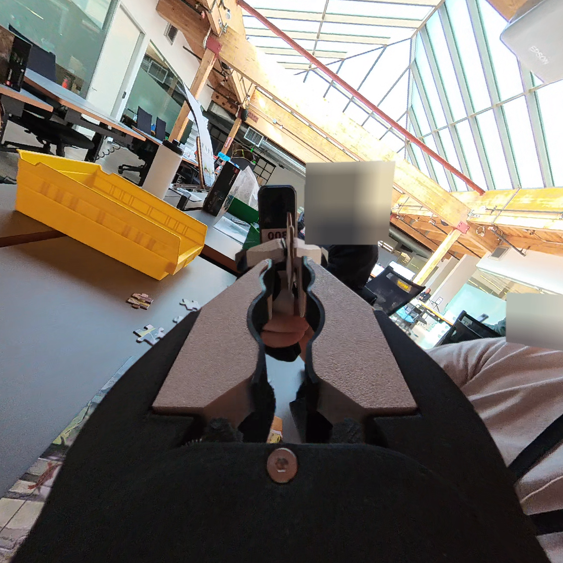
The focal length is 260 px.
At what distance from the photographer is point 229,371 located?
0.073m

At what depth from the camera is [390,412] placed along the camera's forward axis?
6.2 centimetres

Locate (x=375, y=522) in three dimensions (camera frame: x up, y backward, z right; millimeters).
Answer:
(-40, -42, 16)

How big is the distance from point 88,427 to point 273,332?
0.195 m

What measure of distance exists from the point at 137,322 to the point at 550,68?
2785 millimetres

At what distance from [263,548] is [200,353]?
49 millimetres

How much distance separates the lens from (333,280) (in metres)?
0.111

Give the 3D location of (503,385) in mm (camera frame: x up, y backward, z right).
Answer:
(-150, -365, 323)

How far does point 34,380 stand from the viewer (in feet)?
0.804

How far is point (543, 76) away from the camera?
69.11 inches

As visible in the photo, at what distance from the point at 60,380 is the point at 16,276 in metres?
0.180

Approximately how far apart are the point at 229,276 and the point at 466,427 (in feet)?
2.380

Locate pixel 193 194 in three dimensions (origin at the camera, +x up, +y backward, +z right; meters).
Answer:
(0.490, -1.498, -0.492)

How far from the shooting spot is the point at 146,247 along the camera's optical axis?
1.613 ft

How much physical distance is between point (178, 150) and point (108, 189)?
11.95 inches

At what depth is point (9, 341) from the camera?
0.264 metres

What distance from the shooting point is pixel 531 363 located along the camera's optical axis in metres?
0.352

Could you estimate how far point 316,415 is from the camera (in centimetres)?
38.8
